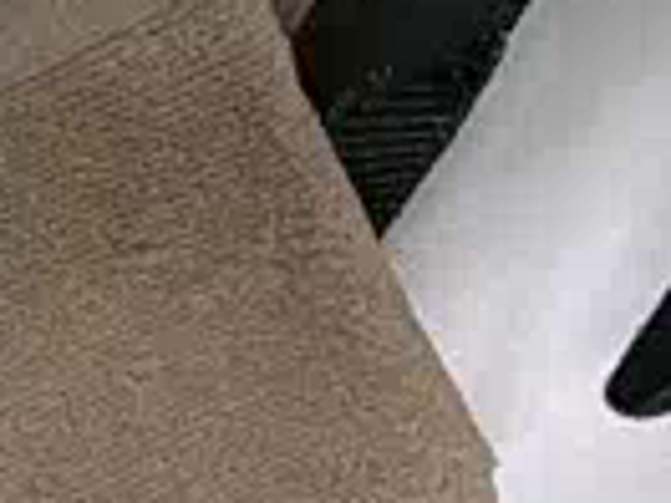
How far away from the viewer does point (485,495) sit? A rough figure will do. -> 25 centimetres
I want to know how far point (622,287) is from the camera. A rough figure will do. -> 36 centimetres
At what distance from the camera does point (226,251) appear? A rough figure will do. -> 21 centimetres
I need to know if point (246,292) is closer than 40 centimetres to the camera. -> Yes
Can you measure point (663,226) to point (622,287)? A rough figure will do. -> 2 centimetres
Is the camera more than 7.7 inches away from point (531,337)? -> Yes
